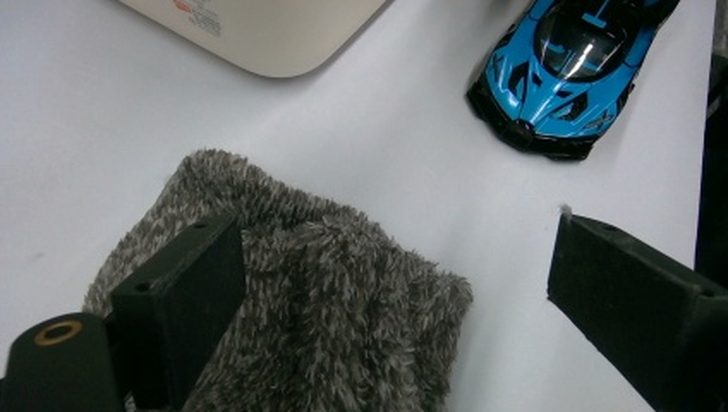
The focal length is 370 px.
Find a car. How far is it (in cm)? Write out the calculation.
Location: (550, 90)
Edges: (514, 24), (628, 93)
Span in the image = √((628 − 514)² + (93 − 24)²) = 133 px
Actual span ≈ 6.6 cm
Depth = focal length × actual span / span in the image = 370 × 6.6 / 133 = 18.4 cm
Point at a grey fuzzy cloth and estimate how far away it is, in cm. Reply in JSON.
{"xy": [340, 340], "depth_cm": 10.1}
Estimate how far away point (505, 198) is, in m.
0.177
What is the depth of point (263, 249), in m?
0.129
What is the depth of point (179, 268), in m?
0.069
